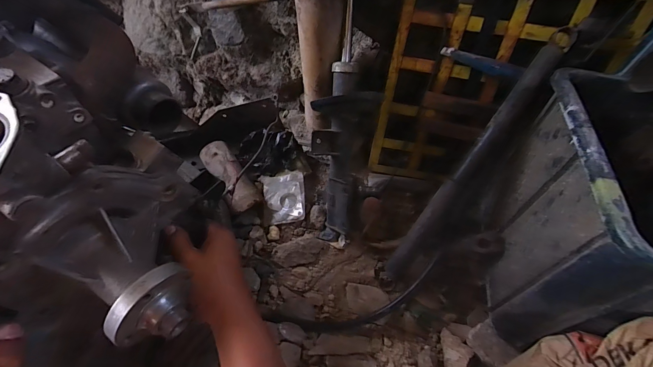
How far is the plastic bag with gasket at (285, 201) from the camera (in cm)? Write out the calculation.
Opposite edges: (284, 172), (284, 223)
Physical size ≈ 13.8 cm
Size in pixels = 223 - 172 = 51 px
Focal length ≈ 310 px
Depth = focal length * physical size / size in pixels = 310 * 13.8 / 51 = 83.9 cm
